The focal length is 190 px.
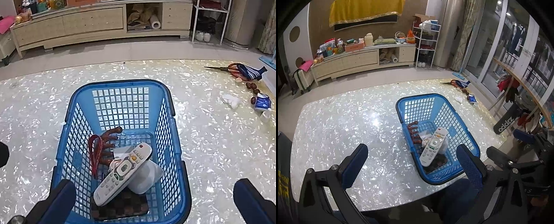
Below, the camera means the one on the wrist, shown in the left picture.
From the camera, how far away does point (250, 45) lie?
1.76m

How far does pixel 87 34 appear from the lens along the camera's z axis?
5.560 feet

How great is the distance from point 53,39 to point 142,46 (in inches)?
35.98

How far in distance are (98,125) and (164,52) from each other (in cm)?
135.4

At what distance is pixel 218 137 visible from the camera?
0.43 m

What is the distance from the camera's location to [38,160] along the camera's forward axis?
40.5 centimetres

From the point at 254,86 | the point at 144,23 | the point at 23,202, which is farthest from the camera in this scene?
the point at 144,23

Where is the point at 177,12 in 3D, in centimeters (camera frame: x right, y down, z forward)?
(35.4, -95.0, 158.5)

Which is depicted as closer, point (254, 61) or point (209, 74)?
point (209, 74)

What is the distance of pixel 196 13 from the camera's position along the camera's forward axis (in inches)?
60.07

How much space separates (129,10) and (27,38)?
1.09 metres

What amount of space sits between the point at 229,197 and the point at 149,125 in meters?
0.24

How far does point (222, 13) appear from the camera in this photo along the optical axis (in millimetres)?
1609

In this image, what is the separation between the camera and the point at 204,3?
152.7 cm

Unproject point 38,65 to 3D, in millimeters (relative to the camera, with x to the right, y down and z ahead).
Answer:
(-969, -466, 1614)

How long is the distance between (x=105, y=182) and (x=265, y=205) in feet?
0.91

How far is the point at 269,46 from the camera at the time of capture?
1560 mm

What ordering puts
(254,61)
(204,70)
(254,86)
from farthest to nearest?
1. (254,61)
2. (204,70)
3. (254,86)

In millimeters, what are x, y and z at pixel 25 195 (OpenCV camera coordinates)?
(-261, 181, 342)

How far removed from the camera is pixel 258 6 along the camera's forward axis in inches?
54.02

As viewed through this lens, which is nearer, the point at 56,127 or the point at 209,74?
the point at 56,127

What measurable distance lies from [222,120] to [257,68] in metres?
1.40

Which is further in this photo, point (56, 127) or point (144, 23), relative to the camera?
point (144, 23)
